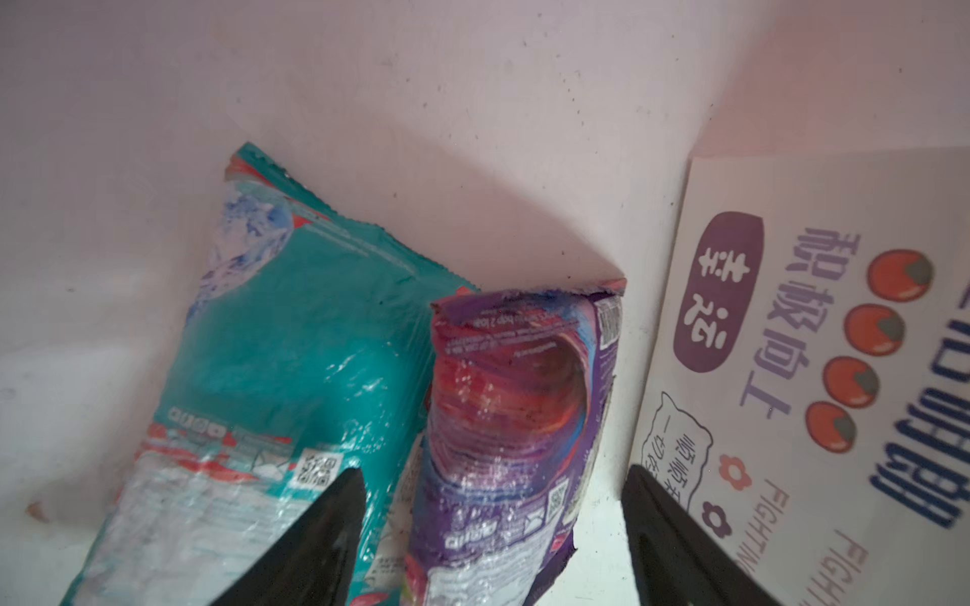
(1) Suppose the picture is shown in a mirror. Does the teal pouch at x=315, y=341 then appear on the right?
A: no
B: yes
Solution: B
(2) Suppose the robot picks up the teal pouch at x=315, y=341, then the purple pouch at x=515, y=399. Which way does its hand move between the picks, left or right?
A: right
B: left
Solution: A
